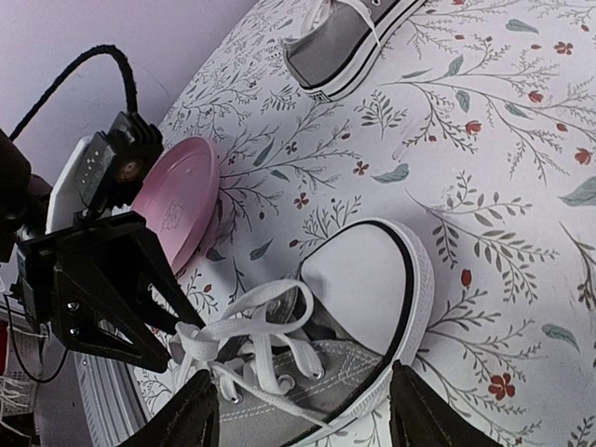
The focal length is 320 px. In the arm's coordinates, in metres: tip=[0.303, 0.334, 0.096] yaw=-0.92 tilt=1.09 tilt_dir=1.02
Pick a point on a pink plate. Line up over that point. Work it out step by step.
Pink plate: at (177, 197)
Where the gripper would land: (374, 382)
Error right in the picture ≈ -0.241 m
Error up in the picture ≈ 0.219 m
Picture right, in the arm's axes = (cos(yaw), sin(yaw)) = (cos(-0.92), sin(-0.92)) = (0.606, -0.796)
Picture up, in the arm's axes = (-sin(yaw), cos(yaw)) = (0.796, 0.606)
Move = error right × picture right + error up × picture up = -0.241 × (0.606, -0.796) + 0.219 × (0.796, 0.606) = (0.028, 0.325) m
Target = tip + move = (0.303, 0.334) + (0.028, 0.325) = (0.331, 0.659) m
Length of the move = √(0.028² + 0.325²) = 0.326 m
Already lined up (within 0.02 m)? 0.326 ≥ 0.02, so no
